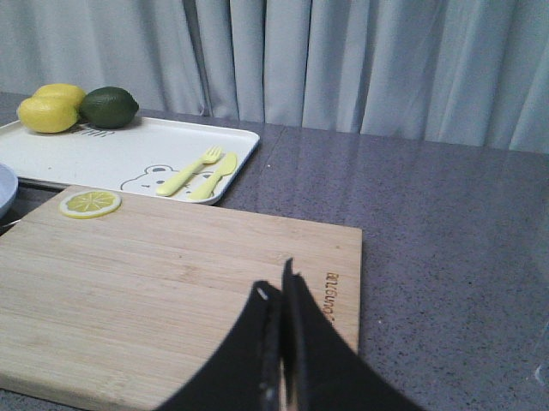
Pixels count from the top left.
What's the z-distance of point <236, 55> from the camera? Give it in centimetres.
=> 75 cm, roughly.
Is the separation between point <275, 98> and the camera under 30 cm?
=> No.
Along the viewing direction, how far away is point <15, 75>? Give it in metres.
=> 0.85 m or so.
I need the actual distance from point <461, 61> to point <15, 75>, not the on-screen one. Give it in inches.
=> Close to 33 in.
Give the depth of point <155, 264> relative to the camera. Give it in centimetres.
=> It's 37 cm away.
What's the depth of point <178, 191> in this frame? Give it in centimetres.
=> Maybe 51 cm.
